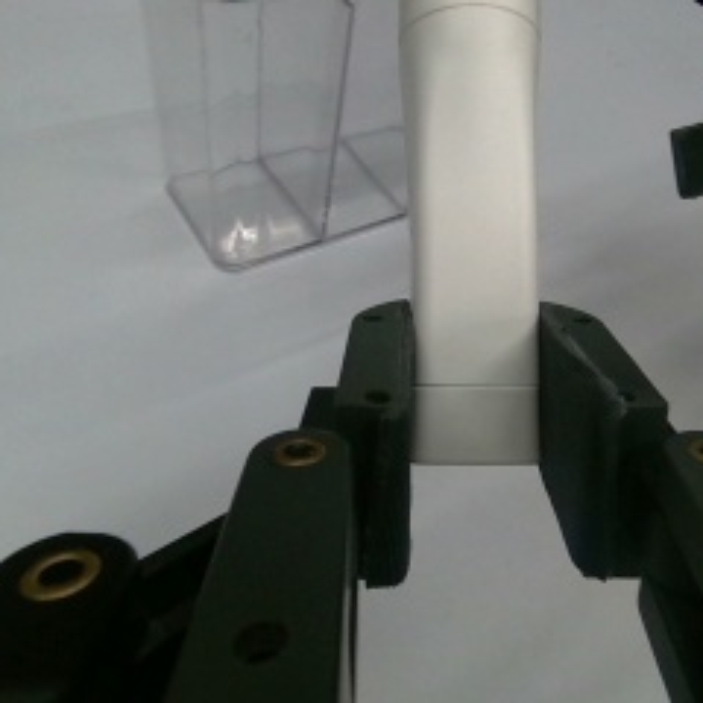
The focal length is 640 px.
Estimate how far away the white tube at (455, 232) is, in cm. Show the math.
Actual size: about 1.8 cm
Edges: (411, 232), (534, 232)
Size in the image = 534 - 411 = 123 px
Depth = focal length * actual size / size in the image = 640 * 1.8 / 123 = 9.4 cm
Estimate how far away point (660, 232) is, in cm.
31.7
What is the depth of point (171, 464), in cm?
19.0
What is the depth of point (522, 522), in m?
0.204
